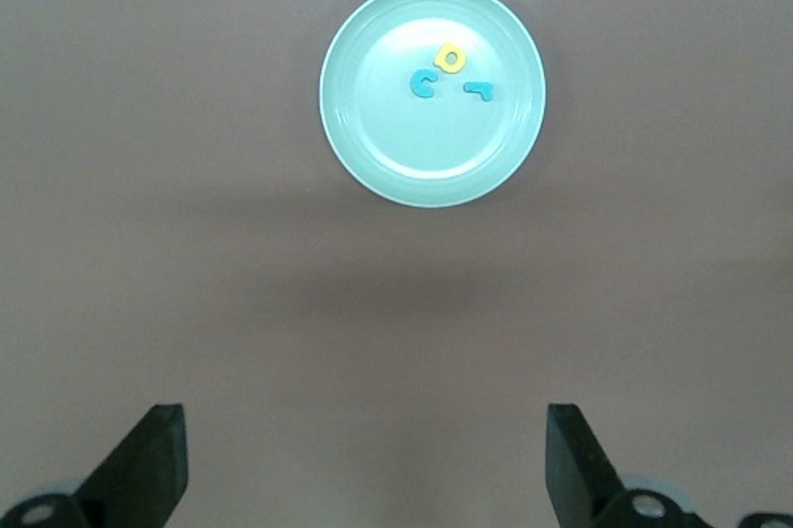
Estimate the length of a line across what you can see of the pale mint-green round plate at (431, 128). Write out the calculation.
True size ≈ 19.6 cm
Opposite edges: (320, 93), (544, 93)
Size in pixels = 544 − 320 = 224 px
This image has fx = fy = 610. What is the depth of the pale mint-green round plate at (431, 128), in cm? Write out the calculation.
Distance from the camera = focal length × true size ÷ size in pixels = 610 × 19.6 ÷ 224 = 53.4 cm
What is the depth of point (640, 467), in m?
0.636
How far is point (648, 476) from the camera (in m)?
0.638
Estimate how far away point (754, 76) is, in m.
0.558
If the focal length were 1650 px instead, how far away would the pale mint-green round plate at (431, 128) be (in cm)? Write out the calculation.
Distance from the camera = focal length × true size ÷ size in pixels = 1650 × 19.6 ÷ 224 = 144.4 cm
